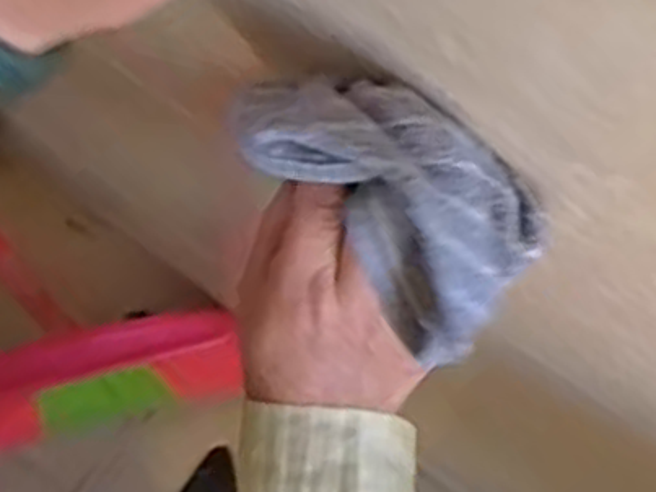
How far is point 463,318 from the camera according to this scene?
1.015 feet

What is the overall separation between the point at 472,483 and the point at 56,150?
1.671 ft

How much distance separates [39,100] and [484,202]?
30.84 inches

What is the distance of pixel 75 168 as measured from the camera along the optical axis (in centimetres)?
105.3

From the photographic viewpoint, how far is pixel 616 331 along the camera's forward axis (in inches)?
15.39

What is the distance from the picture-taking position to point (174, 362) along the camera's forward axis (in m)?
0.997

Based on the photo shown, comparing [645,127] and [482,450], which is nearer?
[645,127]

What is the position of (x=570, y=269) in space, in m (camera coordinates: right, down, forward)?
(0.083, 0.008, 0.364)

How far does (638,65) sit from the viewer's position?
24.8 centimetres

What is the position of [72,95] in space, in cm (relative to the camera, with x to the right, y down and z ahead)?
(-24.7, -14.6, 101.7)

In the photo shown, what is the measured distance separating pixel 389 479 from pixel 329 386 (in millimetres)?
45

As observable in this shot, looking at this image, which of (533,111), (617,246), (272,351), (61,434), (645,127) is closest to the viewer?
(645,127)

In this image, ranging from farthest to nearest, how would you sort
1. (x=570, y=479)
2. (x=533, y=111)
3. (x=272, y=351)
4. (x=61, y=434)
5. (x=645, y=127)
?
(x=61, y=434) > (x=570, y=479) > (x=272, y=351) > (x=533, y=111) > (x=645, y=127)

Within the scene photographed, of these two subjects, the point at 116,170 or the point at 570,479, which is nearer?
the point at 570,479

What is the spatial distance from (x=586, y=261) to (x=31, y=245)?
82.3 cm

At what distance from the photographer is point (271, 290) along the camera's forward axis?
0.377 metres

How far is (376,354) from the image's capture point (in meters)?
0.386

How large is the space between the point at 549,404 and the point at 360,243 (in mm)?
625

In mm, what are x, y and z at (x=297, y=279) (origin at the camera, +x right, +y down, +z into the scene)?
(-11, 12, 370)

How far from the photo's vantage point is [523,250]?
1.042ft

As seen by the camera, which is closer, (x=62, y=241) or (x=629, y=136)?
(x=629, y=136)

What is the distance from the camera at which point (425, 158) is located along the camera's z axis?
12.11 inches

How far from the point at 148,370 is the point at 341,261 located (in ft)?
2.181
